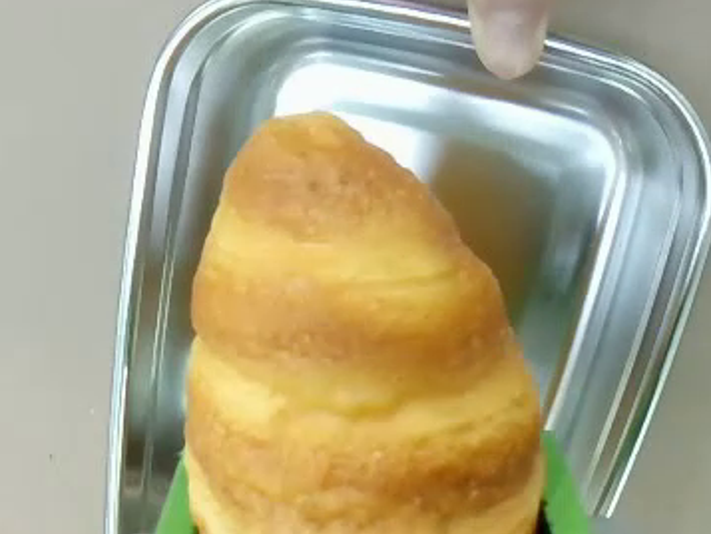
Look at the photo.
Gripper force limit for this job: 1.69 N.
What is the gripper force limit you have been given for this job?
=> The gripper force limit is 1.69 N.
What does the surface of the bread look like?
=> It has spiralling ridges with alternating lighter and darker baked bands.
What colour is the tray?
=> The tray is silver.
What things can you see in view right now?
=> I can see a spiral-shaped bread roll, a shiny metal tray, a fingertip at the top edge, and some green parts near the bottom.
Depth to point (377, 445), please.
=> 9.4 centimetres.
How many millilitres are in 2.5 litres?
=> 2,500 millilitres
